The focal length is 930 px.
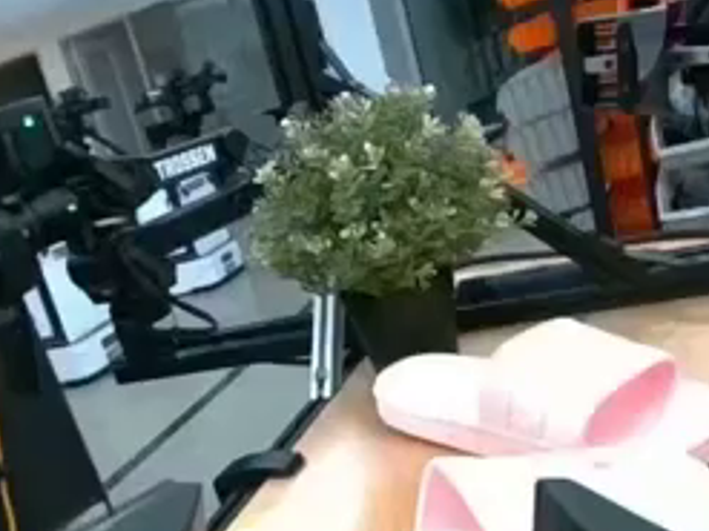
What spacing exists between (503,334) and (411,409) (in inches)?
7.72

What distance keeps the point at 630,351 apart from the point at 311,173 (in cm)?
24.8

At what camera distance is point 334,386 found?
740mm

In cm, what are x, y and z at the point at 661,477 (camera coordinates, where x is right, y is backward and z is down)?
(13.0, -39.9, 9.2)

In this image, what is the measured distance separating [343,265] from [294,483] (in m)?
0.151

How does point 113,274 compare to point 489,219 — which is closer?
point 489,219

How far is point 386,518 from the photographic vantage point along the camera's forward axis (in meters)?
0.512

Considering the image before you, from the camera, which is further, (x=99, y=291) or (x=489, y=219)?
(x=99, y=291)

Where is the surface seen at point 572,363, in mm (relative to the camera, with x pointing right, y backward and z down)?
(122, -534, 57)

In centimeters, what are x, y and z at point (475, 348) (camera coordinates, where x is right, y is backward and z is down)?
(9.4, -74.6, 6.8)

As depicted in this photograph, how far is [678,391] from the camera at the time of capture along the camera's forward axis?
534mm

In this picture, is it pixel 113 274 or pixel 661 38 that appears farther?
pixel 113 274

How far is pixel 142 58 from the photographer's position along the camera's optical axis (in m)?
4.857

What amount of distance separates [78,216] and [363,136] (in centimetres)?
35.4

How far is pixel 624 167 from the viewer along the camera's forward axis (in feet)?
8.300

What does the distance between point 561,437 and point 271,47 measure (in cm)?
41.3

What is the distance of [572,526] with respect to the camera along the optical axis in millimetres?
92

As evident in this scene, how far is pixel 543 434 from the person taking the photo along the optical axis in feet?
1.689

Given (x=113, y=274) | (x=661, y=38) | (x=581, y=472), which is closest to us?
(x=581, y=472)

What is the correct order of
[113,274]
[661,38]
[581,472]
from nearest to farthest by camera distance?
[581,472]
[661,38]
[113,274]

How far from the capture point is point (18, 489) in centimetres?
240.6

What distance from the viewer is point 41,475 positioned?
2.478 metres

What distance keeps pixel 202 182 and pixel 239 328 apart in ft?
0.523
